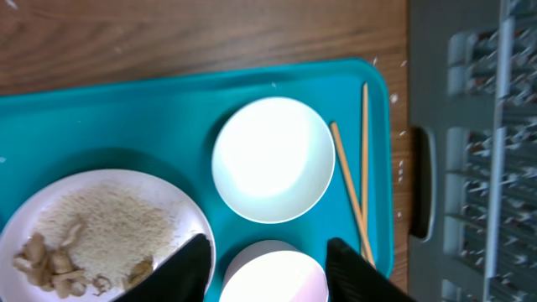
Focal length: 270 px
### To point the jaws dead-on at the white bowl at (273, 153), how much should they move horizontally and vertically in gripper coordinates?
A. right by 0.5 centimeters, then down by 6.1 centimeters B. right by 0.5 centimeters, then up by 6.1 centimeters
A. right by 0.5 centimeters, then down by 6.1 centimeters

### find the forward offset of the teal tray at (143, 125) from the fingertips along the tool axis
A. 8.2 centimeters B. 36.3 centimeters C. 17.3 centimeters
C. 17.3 centimeters

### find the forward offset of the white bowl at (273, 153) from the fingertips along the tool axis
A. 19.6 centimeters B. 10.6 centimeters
A. 19.6 centimeters

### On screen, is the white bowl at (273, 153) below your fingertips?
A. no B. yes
A. no

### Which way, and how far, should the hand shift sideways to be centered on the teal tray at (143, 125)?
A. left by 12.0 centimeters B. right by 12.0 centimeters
A. left by 12.0 centimeters

